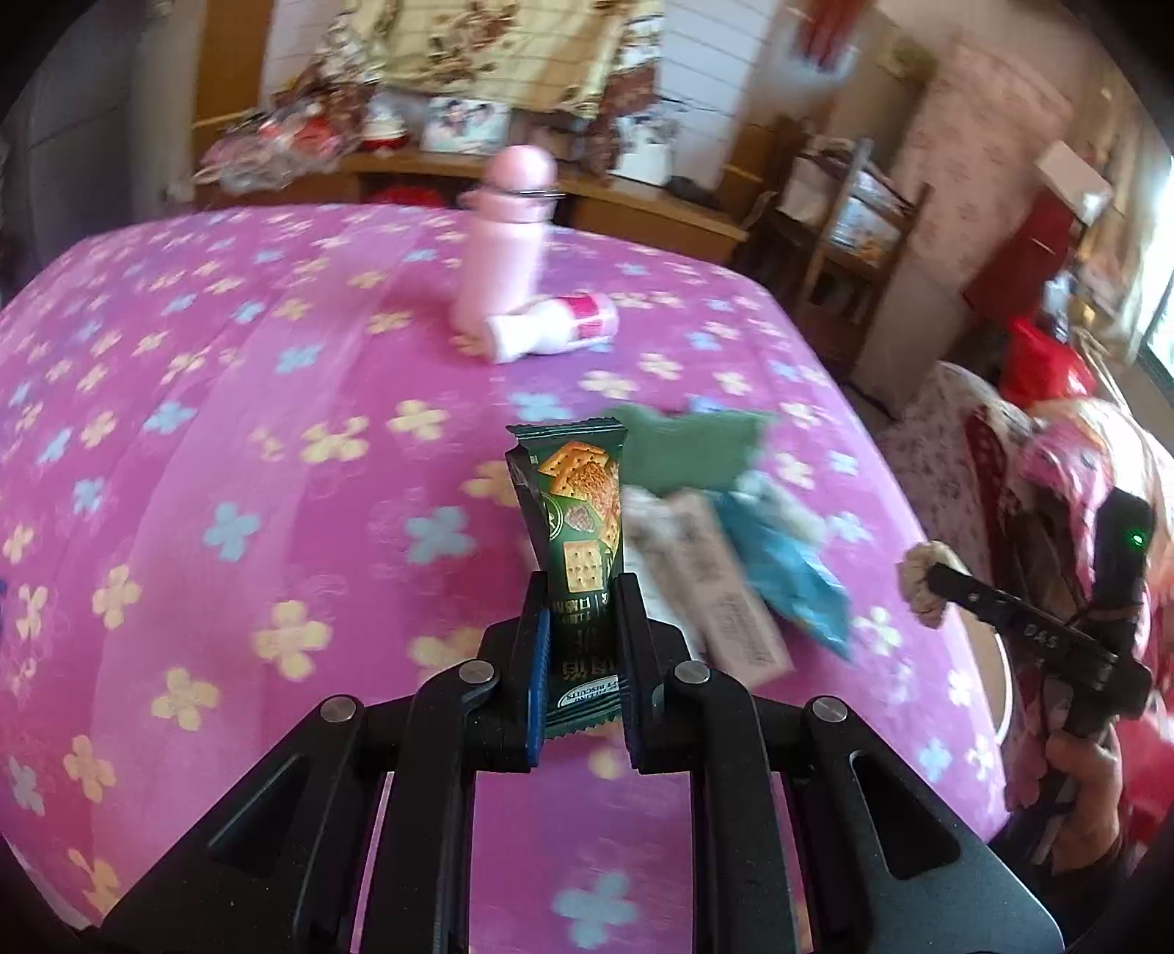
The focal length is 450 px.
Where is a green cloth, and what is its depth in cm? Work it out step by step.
Position in the image: (703, 452)
Opposite edges: (682, 488), (687, 413)
Size in the image = √((687 - 682)² + (488 - 413)²) = 75 px
Actual size ≈ 3.9 cm
Depth = focal length · actual size / size in the image = 450 · 3.9 / 75 = 23.4 cm
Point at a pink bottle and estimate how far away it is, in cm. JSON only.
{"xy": [515, 200], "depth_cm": 28.6}
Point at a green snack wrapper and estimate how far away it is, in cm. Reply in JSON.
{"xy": [564, 468], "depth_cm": 11.8}
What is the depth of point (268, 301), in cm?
34.3
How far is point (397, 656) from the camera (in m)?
0.190
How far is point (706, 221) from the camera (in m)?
1.227
